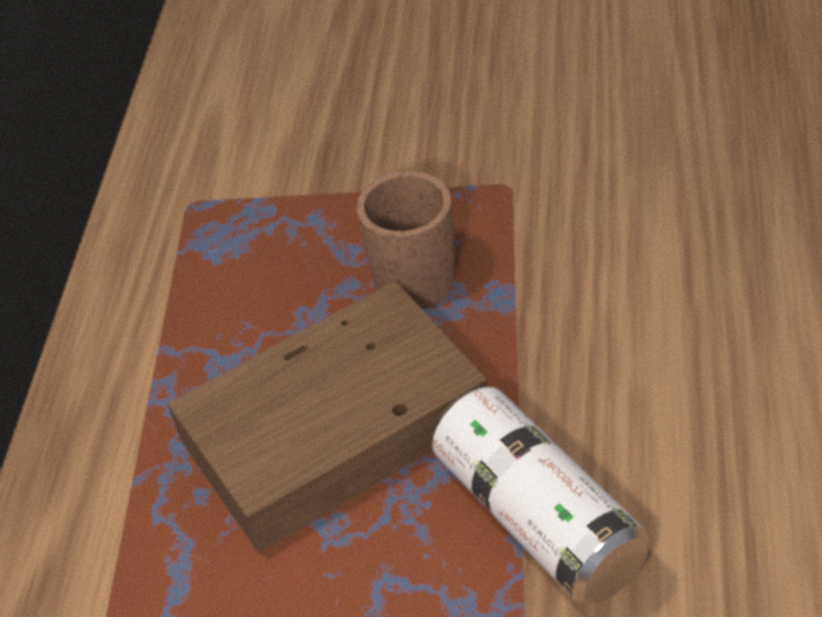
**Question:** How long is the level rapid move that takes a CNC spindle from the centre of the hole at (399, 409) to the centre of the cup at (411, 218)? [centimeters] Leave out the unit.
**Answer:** 13.8

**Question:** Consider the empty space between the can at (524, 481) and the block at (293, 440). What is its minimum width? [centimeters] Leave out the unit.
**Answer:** 0.9

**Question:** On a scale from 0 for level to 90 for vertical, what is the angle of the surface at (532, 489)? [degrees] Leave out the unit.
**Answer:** 25

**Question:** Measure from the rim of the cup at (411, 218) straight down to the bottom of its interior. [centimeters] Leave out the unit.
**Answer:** 7.0

